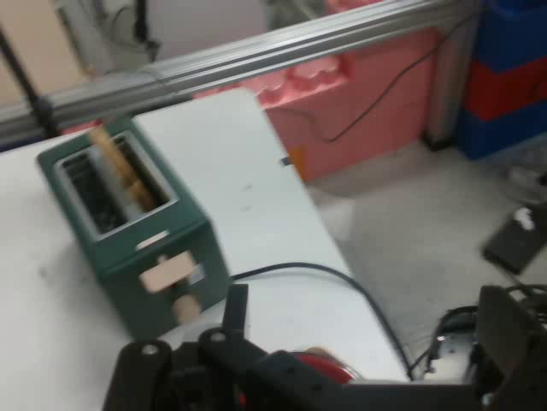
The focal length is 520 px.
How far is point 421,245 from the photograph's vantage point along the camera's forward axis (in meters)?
1.815

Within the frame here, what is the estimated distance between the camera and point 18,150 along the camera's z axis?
2.831 ft

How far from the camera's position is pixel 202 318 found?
24.59 inches

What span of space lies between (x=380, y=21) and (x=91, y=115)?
28.97 inches

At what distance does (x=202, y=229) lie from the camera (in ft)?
1.703

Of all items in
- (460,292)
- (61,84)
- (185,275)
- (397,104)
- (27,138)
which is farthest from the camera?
(397,104)

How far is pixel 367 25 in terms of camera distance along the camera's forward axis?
1273 millimetres

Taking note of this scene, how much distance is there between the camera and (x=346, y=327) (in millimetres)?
607

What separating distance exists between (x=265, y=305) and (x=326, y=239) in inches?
4.92

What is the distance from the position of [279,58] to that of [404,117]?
920 millimetres

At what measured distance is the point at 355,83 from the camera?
1721 mm

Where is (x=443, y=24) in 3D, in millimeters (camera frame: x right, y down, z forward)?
(494, -527, 1524)

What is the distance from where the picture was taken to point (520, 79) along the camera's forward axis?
1755 mm

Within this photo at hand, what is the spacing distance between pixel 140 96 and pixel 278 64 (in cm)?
31.7

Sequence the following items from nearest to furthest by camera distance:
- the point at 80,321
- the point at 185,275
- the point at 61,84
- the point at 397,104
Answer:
the point at 185,275 < the point at 80,321 < the point at 61,84 < the point at 397,104

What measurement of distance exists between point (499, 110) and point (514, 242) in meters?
0.467

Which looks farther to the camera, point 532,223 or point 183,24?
point 532,223

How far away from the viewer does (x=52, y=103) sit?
38.71 inches

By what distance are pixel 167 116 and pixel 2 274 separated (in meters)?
0.356

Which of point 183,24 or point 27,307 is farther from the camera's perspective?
point 183,24

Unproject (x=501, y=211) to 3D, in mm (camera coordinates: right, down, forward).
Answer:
(815, 22, 1872)

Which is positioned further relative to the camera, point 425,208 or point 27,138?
point 425,208

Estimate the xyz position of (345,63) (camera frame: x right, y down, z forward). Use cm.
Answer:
(23.2, -45.8, 168.3)
